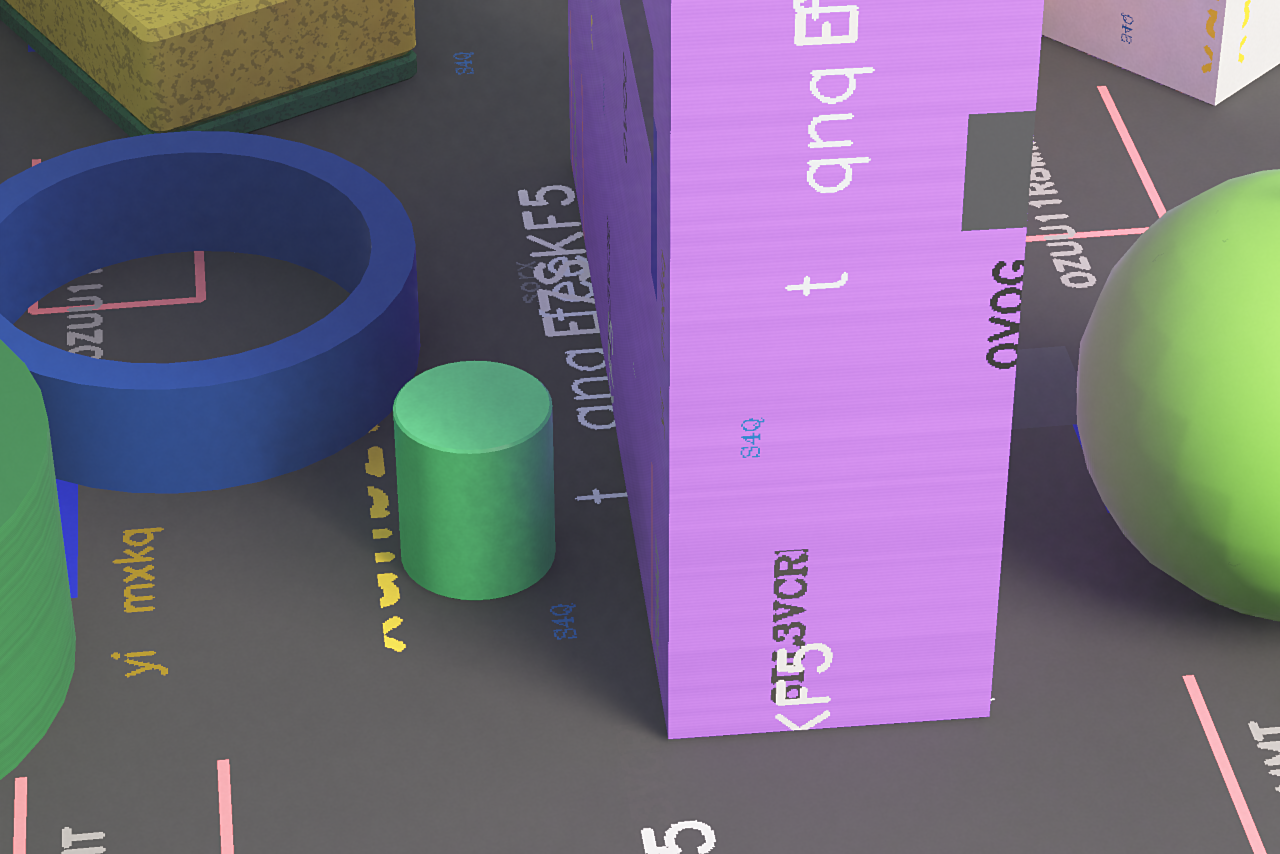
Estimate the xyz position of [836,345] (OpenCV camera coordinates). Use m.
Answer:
(0.031, -0.013, 0.539)

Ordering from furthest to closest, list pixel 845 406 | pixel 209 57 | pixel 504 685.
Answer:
1. pixel 209 57
2. pixel 504 685
3. pixel 845 406

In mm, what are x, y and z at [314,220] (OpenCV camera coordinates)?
(-67, -42, 696)

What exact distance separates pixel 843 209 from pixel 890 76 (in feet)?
0.079

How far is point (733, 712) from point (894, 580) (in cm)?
3.8

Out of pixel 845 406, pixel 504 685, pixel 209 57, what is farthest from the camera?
pixel 209 57

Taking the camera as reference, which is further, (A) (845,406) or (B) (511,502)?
(B) (511,502)

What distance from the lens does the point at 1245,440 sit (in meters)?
0.565

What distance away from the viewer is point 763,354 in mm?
539

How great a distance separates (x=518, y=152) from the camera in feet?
2.436

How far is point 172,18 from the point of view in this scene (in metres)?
0.726

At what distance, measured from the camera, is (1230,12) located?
2.443ft

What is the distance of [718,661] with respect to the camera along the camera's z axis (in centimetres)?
57.5

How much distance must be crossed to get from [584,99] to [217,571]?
0.428ft

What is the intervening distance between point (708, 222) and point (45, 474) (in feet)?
0.418

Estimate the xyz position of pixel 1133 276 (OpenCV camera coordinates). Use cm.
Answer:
(8.6, -2.6, 58.9)

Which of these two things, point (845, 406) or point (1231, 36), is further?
point (1231, 36)

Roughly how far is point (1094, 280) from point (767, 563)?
164 mm

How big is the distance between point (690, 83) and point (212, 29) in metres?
0.244

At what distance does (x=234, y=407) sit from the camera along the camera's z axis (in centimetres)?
63.4

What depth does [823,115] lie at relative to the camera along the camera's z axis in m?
0.514

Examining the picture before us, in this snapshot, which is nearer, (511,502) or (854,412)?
(854,412)

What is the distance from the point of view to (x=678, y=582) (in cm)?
56.4
